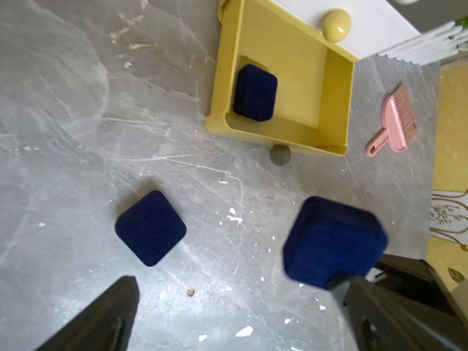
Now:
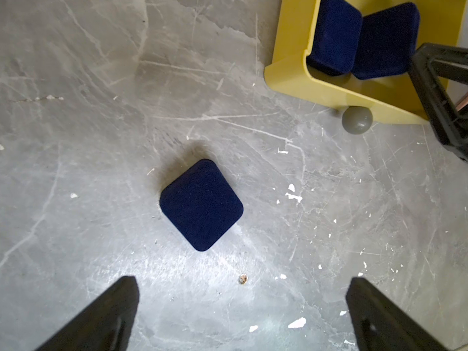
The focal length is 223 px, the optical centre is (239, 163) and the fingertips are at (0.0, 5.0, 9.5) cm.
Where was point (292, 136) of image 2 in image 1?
[231, 169]
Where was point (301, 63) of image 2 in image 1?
[221, 117]
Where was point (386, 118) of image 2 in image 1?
[308, 152]
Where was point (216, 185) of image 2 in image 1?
[163, 211]
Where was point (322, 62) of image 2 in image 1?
[247, 113]
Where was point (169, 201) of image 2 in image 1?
[123, 225]
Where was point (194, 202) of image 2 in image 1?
[143, 226]
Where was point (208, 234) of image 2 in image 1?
[156, 252]
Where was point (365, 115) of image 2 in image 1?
[285, 152]
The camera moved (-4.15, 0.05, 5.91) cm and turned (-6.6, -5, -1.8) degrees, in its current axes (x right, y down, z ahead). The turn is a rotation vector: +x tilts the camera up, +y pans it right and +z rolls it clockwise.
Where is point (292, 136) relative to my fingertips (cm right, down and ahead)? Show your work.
In image 1: (231, 169)
Lens distortion: small
Corrected for the turn = (231, 169) rotated by (6.6, 5, 1.8) degrees = (251, 143)
Disparity in x = 251 - 292 = -41 px
Pixels from centre = 251 - 239 = 12 px
Depth = (focal length * move right - pixels from centre * move ahead) / disparity = (223 * (-4.15) - 12 * 5.91) / (-41) = (-925.45 - 70.92) / (-41) = -996.37 / (-41) = 24.3 cm
Right of the camera: about 5.9 cm
Down from the camera: about -2.8 cm
From the fingertips = (right, down, depth) - fingertips = (5.9, -2.8, 24.3) - (0.0, 5.0, 9.5) = (5.9, -7.8, 14.8) cm
Between the fingers? no
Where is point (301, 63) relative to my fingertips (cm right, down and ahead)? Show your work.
In image 1: (221, 117)
Lens distortion: small
Corrected for the turn = (221, 117) rotated by (6.6, 5, 1.8) degrees = (242, 89)
Disparity in x = 242 - 301 = -59 px
Pixels from centre = 242 - 239 = 3 px
Depth = (focal length * move right - pixels from centre * move ahead) / disparity = (223 * (-4.15) - 3 * 5.91) / (-59) = (-925.45 - 17.73) / (-59) = -943.18 / (-59) = 16.0 cm
Right of the camera: about 4.5 cm
Down from the camera: about -6.7 cm
From the fingertips = (right, down, depth) - fingertips = (4.5, -6.7, 16.0) - (0.0, 5.0, 9.5) = (4.5, -11.7, 6.5) cm
Between the fingers? no
